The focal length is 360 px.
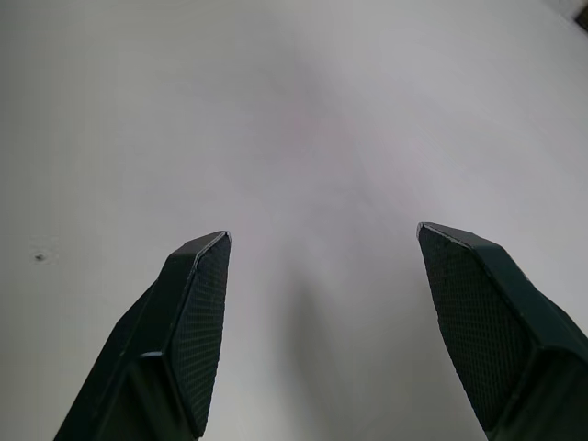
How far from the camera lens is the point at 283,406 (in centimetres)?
13.7

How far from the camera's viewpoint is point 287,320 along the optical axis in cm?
15.7

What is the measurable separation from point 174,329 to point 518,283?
2.41 inches

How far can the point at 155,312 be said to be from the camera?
63 millimetres

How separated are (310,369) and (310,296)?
3.2cm

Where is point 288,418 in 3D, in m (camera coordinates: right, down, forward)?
(-0.001, 0.074, 0.134)

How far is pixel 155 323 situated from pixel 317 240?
0.125 m

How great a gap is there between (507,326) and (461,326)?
0.60 inches

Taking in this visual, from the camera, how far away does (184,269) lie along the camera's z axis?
2.78 inches

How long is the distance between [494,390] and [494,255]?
0.025m

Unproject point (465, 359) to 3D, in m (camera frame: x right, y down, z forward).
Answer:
(0.037, 0.029, 0.075)

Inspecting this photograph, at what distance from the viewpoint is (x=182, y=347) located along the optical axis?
0.063 meters

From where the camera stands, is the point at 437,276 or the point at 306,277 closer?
the point at 437,276

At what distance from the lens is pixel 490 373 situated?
66 millimetres

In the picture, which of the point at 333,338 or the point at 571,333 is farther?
the point at 333,338

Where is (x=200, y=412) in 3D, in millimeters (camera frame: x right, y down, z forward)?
(-17, 38, 70)

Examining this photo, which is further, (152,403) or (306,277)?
(306,277)

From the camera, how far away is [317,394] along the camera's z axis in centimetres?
14.1

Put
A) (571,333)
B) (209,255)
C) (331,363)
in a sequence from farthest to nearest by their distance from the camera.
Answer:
(331,363)
(209,255)
(571,333)

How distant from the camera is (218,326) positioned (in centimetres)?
8.3

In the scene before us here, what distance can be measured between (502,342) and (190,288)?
5.6 cm

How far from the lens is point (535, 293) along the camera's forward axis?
0.063 m

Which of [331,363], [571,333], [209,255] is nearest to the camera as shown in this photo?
[571,333]
